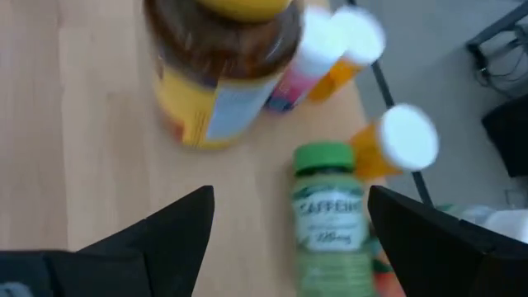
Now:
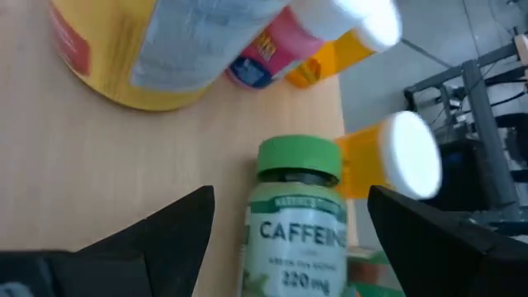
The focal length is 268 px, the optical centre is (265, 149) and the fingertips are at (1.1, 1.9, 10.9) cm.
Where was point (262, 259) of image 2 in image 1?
[303, 227]
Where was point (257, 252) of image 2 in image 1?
[300, 224]
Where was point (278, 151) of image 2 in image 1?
[304, 156]
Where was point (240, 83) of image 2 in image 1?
[273, 112]
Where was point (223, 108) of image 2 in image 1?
[265, 132]
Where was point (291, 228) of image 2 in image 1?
[319, 205]
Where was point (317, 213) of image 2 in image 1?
[336, 192]
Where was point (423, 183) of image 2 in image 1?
[421, 158]
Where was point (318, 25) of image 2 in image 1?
[311, 70]
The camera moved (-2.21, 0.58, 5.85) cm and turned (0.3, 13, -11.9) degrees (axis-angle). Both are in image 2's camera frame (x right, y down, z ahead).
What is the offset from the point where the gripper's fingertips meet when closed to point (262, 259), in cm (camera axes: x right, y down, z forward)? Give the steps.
In image 1: (303, 227)
Lens distortion: small
With the camera's turn undone = (303, 227) rotated by (-0.3, -13, 11.9) degrees = (225, 228)
Shift in x = 225 - 262 = -37 px
Pixels from centre = 225 - 265 = -40 px
Depth = (focal length · move right - pixels from centre · move ahead) / shift = (268 · (-2.21) - (-40) · 5.85) / (-37) = (-592.28 - (-234)) / (-37) = -358.28 / (-37) = 9.7 cm
Right of the camera = (x - centre x) · depth / focal length = (262 - 265) · 9.7 / 268 = -0.1 cm
Down from the camera = (y - centre y) · depth / focal length = (259 - 149) · 9.7 / 268 = 4.0 cm
From the fingertips = (right, down, depth) - fingertips = (-0.1, 4.0, 9.7) - (1.1, 1.9, 10.9) = (-1.2, 2.1, -1.2) cm
If I closed now, would that point be between the fingertips? maybe
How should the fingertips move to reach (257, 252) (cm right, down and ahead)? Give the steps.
In image 1: (300, 224)
Lens distortion: small
With the camera's turn undone = (300, 224) rotated by (-0.3, -13, 11.9) degrees = (223, 225)
Shift in x = 223 - 257 = -34 px
Pixels from centre = 223 - 265 = -42 px
Depth = (focal length · move right - pixels from centre · move ahead) / shift = (268 · (-2.21) - (-42) · 5.85) / (-34) = (-592.28 - (-245.7)) / (-34) = -346.58 / (-34) = 10.2 cm
Right of the camera = (x - centre x) · depth / focal length = (257 - 265) · 10.2 / 268 = -0.3 cm
Down from the camera = (y - centre y) · depth / focal length = (252 - 149) · 10.2 / 268 = 3.9 cm
From the fingertips = (right, down, depth) - fingertips = (-0.3, 3.9, 10.2) - (1.1, 1.9, 10.9) = (-1.4, 2.0, -0.7) cm
If I closed now, would that point be between the fingertips? maybe
